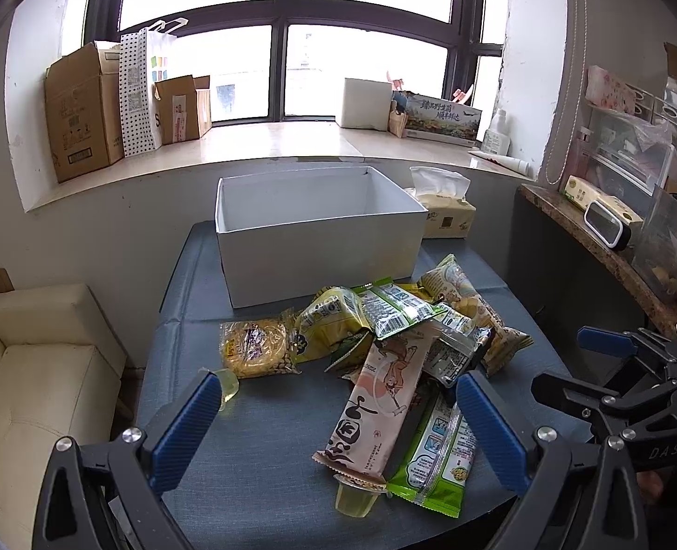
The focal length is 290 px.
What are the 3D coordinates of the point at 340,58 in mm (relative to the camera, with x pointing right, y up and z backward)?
(6, 840, -873)

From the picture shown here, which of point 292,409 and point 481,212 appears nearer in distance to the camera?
point 292,409

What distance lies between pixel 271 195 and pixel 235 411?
0.378 metres

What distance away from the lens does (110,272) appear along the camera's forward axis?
580 millimetres

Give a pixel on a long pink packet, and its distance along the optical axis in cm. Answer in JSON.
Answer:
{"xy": [384, 396], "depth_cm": 25.0}

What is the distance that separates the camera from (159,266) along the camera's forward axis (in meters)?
0.612

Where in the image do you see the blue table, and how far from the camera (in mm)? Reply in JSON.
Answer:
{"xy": [263, 457], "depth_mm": 227}

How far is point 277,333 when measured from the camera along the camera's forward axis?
31.3cm

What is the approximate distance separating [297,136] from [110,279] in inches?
25.55

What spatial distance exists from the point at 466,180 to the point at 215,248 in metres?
0.512

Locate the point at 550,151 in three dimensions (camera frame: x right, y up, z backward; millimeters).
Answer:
(616, 373, -613)

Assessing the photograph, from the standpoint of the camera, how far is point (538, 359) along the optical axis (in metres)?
0.334

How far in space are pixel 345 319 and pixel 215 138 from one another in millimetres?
720

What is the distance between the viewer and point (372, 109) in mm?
835

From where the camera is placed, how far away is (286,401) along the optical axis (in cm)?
28.0

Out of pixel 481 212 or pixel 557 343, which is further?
pixel 557 343

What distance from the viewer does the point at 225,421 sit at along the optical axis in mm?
251

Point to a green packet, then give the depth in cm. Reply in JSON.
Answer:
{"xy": [440, 457], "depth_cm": 22.0}

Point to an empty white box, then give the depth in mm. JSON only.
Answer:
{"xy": [318, 229], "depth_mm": 347}

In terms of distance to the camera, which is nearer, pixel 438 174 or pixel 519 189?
pixel 438 174

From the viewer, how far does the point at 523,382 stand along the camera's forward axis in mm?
303

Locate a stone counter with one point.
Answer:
(603, 247)

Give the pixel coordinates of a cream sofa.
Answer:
[34,378]
